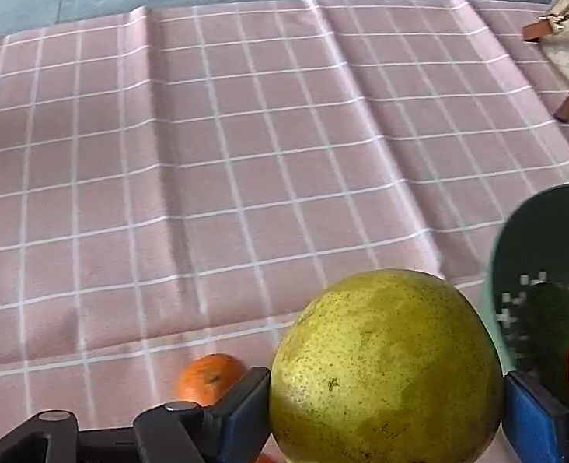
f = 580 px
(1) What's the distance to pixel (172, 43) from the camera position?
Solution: 500 mm or so.
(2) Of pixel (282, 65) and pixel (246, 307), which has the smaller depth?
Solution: Pixel (246, 307) is the nearer one.
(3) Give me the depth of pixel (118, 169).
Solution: Estimated at 411 mm.
